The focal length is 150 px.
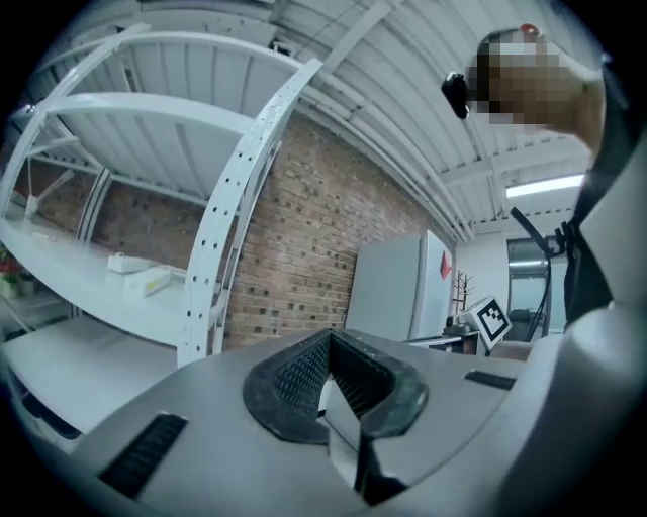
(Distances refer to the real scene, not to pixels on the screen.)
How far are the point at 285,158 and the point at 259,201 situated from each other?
16.13 inches

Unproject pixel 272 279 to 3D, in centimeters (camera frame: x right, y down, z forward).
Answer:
(-33.4, 14.8, 91.7)

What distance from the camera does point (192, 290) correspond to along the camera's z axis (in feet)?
0.657

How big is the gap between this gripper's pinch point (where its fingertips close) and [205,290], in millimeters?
231

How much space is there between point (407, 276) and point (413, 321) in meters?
0.244

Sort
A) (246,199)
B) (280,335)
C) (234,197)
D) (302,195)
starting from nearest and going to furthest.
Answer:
(234,197), (246,199), (280,335), (302,195)

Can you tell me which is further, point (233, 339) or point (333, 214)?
point (333, 214)

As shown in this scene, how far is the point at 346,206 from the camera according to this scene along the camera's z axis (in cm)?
125.6

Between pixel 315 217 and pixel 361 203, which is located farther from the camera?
pixel 361 203

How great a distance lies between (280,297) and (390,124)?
5.336 feet

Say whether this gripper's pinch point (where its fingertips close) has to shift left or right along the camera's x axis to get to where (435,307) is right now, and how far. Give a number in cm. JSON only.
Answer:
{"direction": "right", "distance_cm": 63.0}

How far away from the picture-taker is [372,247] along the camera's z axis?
1.072 meters

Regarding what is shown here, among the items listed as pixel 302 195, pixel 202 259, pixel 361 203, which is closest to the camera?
pixel 202 259

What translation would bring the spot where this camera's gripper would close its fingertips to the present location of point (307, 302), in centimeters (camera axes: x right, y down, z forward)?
(-13.4, 27.4, 92.1)

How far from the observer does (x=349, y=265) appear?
1236 mm

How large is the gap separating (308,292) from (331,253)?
331 mm

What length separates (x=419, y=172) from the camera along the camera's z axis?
184.9cm

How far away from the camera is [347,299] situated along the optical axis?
1205mm

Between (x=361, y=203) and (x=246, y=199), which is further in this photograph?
(x=361, y=203)

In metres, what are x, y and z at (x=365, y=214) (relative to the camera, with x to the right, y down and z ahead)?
(0.366, -0.383, 1.367)

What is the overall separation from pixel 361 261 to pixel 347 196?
1.905ft

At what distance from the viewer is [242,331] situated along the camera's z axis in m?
0.797

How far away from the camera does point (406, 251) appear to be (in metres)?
0.823

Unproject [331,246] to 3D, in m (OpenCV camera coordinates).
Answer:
(0.039, -0.067, 1.153)

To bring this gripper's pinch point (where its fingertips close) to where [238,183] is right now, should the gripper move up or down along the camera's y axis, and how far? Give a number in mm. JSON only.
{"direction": "up", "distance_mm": 187}

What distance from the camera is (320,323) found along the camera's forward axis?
42.14 inches

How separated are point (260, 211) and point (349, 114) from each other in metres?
1.099
